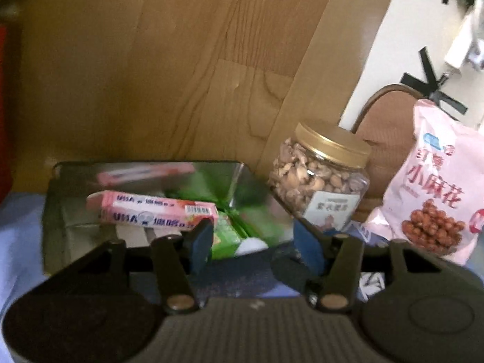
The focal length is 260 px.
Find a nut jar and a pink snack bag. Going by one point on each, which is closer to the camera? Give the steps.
Nut jar: pixel (317, 174), depth ≈ 25.3 cm
Pink snack bag: pixel (119, 208), depth ≈ 21.2 cm
Comparison: 21.2 < 25.3
Closer: pink snack bag
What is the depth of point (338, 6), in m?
0.237
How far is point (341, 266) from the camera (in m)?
0.075
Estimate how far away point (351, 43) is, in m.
0.269
